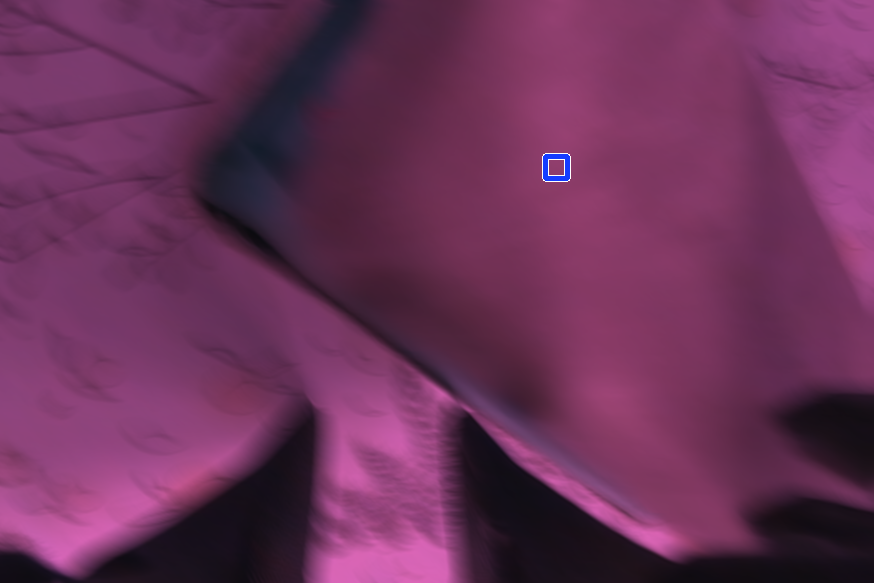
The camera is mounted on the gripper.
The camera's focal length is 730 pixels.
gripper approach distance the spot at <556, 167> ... 1.7 centimetres.
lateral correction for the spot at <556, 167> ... 2.9 centimetres to the right.
